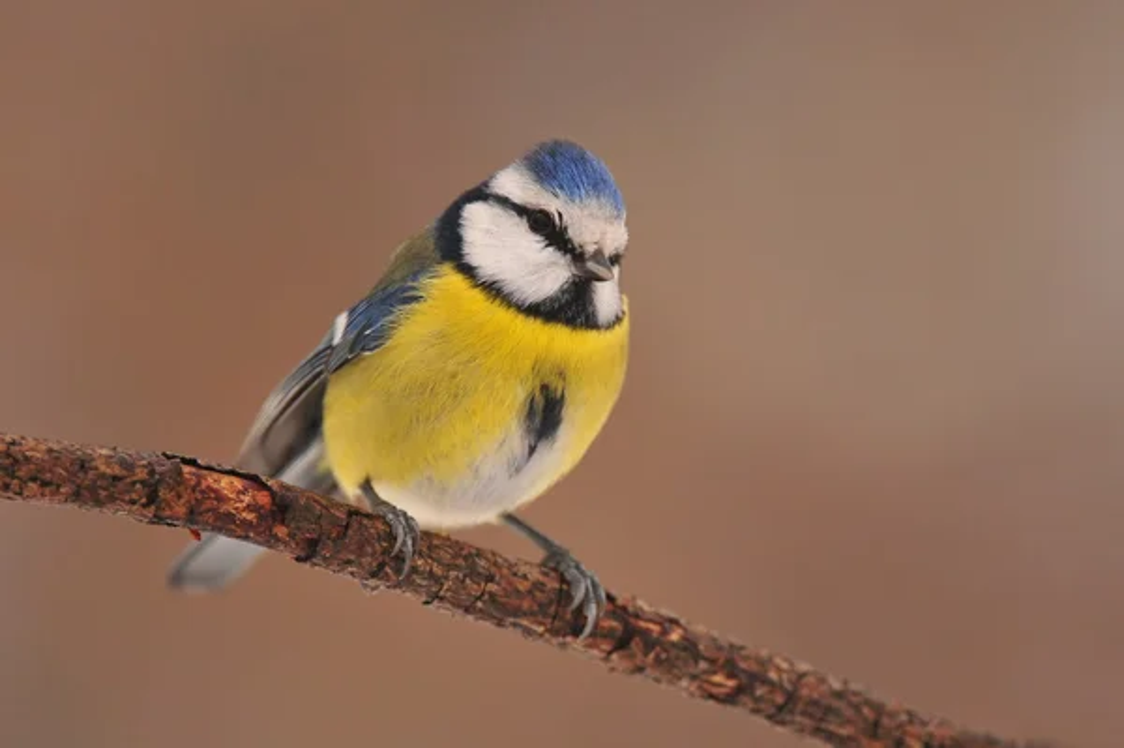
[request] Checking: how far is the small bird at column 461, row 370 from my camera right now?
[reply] It's about 31.4 centimetres away.
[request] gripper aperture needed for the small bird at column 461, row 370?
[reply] That'd be about 6.3 centimetres.
